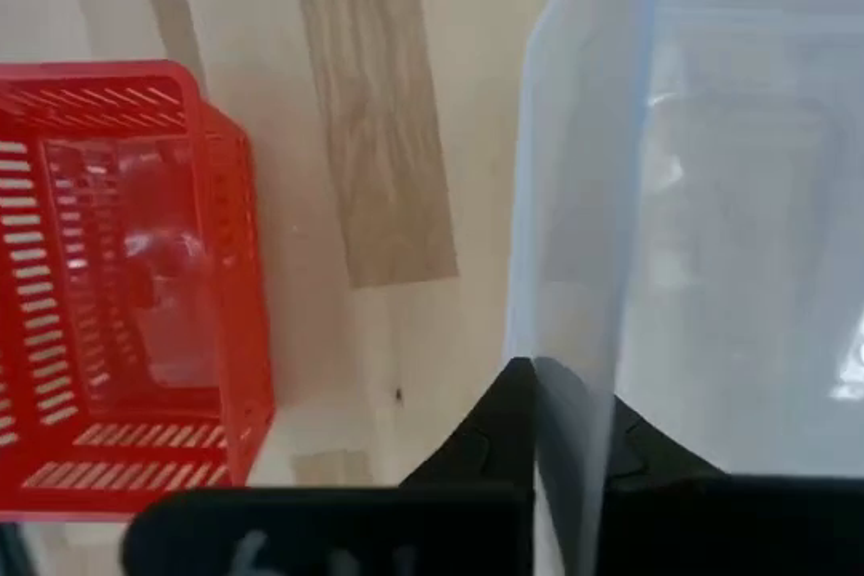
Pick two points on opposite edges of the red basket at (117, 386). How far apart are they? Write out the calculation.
Actual span ≈ 15.0 cm
Edges: (118, 63), (118, 517)
Span in pixels = 517 - 63 = 454 px
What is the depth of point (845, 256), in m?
0.20
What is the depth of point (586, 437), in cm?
6.9
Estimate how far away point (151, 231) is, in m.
0.22
